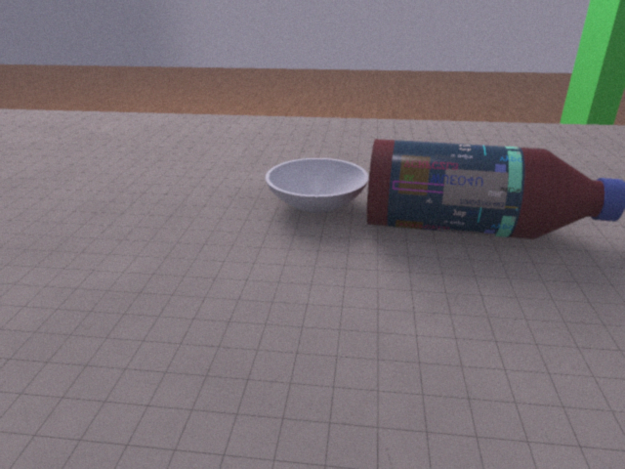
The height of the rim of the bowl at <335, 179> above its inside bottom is 25mm.
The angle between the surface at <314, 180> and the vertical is 50 degrees.
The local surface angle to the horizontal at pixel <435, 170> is 48 degrees.
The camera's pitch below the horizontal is 29 degrees.
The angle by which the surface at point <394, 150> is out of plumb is 69 degrees.
